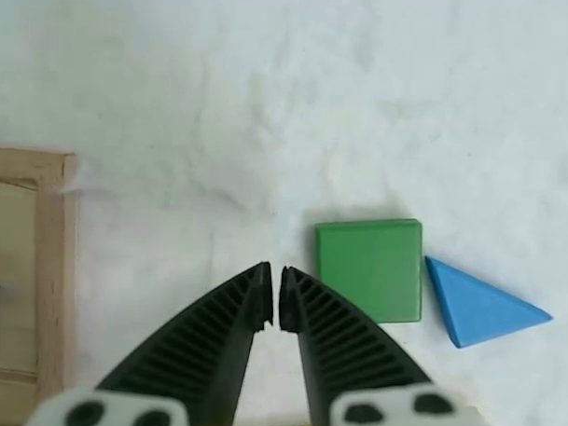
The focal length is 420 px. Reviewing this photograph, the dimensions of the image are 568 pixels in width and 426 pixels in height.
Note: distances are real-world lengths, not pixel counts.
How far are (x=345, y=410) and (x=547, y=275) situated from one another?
116 mm

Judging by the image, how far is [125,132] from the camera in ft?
0.47

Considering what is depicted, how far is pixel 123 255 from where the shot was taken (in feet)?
0.50

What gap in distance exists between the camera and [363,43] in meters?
0.14

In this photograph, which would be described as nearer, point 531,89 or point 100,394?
point 100,394

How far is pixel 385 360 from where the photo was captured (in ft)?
0.29

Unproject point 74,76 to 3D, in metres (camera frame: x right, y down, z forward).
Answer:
(-0.069, -0.045, 0.141)

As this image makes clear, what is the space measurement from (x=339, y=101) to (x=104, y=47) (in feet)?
0.26

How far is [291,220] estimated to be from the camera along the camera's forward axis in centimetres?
14.9

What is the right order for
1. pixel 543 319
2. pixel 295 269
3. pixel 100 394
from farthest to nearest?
1. pixel 543 319
2. pixel 295 269
3. pixel 100 394

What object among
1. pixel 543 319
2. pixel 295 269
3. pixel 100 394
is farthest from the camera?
pixel 543 319

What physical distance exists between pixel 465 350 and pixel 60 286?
14.9 centimetres

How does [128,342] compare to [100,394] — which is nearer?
[100,394]

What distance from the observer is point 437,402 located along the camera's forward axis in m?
0.07

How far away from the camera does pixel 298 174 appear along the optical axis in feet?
0.48

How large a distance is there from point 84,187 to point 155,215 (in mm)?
26

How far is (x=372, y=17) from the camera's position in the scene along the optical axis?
13.5 centimetres

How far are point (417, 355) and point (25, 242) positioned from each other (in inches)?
5.84

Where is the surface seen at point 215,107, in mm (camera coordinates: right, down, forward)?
(-23, -35, 141)

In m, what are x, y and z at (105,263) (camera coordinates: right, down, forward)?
(-0.064, 0.018, 0.153)

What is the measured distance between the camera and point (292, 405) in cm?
16.4

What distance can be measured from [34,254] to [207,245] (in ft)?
0.20
